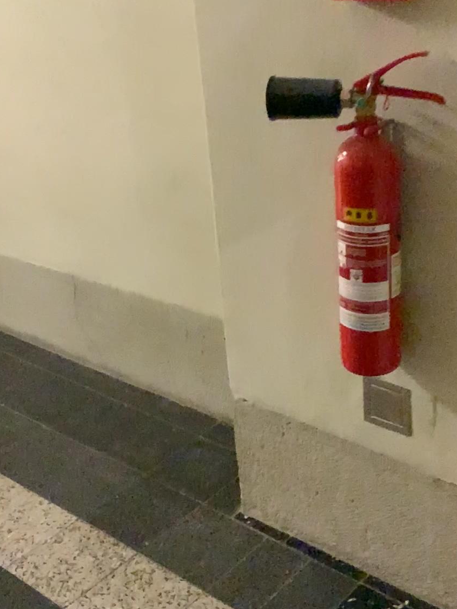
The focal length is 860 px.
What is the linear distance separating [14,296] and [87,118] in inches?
32.7

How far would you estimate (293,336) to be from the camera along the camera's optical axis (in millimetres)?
1675

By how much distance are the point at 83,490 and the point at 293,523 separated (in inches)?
21.6

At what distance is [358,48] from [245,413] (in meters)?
0.84

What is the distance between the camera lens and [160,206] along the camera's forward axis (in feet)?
7.27

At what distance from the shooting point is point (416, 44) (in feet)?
4.14

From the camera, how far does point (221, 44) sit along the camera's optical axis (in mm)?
1521

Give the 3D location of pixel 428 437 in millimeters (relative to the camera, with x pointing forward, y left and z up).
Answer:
(1529, -355, -238)

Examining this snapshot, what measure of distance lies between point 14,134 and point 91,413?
2.78 feet

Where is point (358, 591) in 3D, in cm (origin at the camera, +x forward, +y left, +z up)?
(173, -26, -57)

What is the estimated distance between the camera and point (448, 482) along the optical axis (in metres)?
1.54

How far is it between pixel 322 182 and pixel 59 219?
4.11ft

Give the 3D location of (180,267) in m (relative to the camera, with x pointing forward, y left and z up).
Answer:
(2.25, 0.12, 0.10)

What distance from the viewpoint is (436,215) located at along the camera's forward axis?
4.41 feet

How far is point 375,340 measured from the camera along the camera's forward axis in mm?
1451

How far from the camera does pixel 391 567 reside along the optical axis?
1.73 metres

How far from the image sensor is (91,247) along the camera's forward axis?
2494 millimetres
